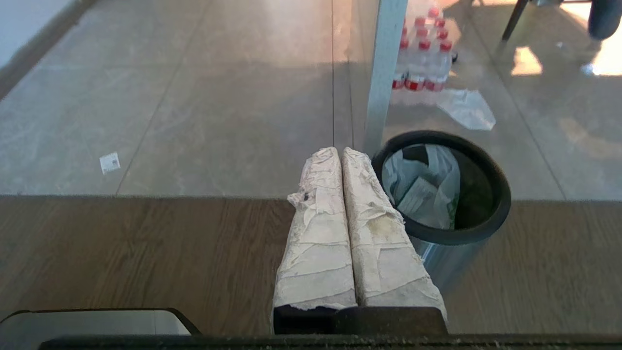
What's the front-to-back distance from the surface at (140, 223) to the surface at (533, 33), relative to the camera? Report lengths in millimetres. It's 510 millimetres farther away.
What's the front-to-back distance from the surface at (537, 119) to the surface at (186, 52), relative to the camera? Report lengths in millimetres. It's 274 millimetres farther away.
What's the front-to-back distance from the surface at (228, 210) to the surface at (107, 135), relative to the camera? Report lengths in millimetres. It's 185 millimetres farther away.
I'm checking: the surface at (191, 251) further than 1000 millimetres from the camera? Nope
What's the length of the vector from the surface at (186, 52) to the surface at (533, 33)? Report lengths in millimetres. It comes to 1472 millimetres.
